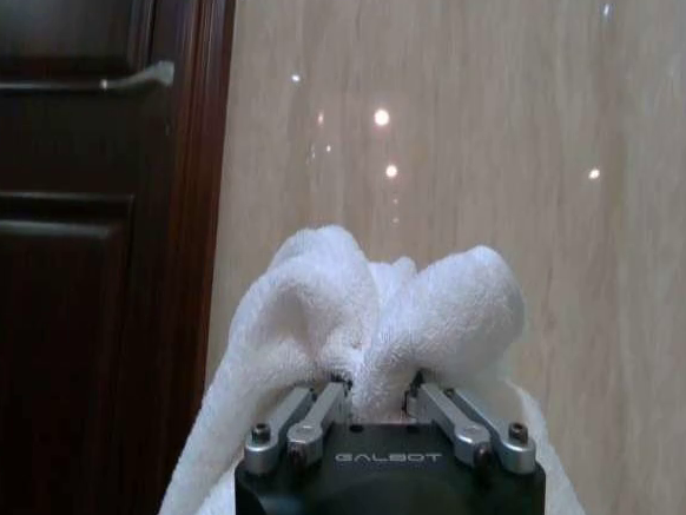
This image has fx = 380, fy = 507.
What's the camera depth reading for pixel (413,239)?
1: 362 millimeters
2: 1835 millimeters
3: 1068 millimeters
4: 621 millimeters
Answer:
1
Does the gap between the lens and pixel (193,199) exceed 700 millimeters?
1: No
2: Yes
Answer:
1
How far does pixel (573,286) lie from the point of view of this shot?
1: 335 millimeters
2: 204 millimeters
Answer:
1
